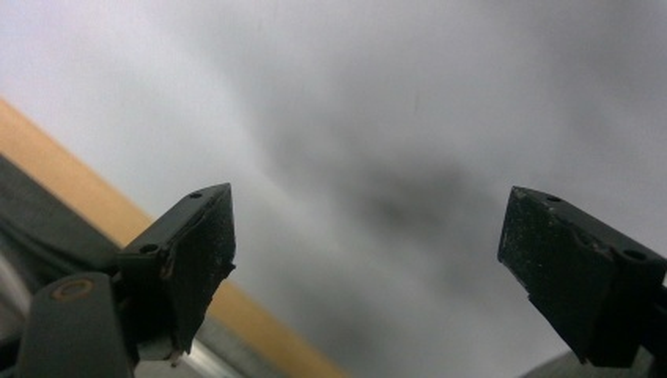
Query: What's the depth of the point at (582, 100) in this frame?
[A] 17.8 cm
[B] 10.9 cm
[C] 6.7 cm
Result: B
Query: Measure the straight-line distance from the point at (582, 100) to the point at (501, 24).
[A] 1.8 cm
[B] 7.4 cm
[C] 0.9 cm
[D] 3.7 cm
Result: D
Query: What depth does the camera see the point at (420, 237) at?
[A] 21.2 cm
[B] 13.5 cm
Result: B
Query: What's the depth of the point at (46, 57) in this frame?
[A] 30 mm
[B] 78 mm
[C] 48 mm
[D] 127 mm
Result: D
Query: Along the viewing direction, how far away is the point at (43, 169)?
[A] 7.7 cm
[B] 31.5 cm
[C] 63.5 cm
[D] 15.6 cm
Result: D
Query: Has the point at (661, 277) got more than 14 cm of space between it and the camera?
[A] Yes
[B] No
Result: B
